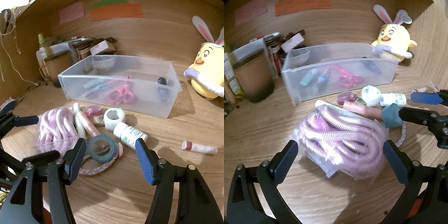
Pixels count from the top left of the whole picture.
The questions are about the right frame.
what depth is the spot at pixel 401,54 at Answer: 27.8 cm.
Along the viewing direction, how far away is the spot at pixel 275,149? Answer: 13.9 cm.
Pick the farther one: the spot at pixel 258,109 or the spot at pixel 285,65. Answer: The spot at pixel 258,109.
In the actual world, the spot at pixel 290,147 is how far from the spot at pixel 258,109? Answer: 18.3 cm.
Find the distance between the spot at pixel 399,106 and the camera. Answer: 17.9 cm.
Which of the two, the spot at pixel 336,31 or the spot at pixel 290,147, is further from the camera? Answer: The spot at pixel 336,31.
